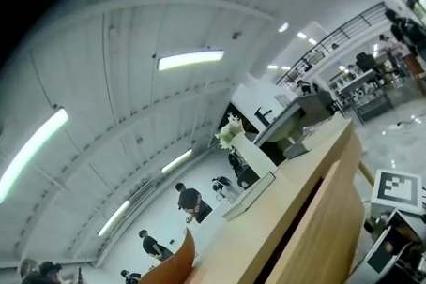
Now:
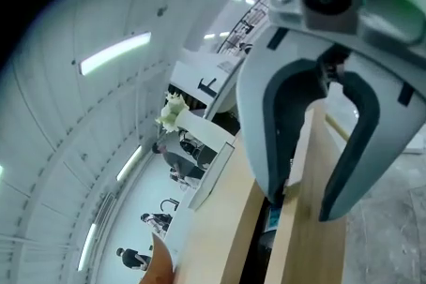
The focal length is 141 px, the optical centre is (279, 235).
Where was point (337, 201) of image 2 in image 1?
moved
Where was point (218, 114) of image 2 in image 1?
[266, 142]
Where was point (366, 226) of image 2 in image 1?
hidden
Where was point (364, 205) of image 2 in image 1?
hidden
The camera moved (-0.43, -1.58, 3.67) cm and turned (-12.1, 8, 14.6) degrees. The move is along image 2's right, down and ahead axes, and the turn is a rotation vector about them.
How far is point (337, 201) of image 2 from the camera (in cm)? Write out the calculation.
In image 1: it moved, so can't triangulate
Depth by eye ≈ 8.4 cm
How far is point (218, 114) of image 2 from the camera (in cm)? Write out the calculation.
In image 1: (266, 142)
Lens distortion: too large to triangulate
Depth by eye ≈ 113.7 cm
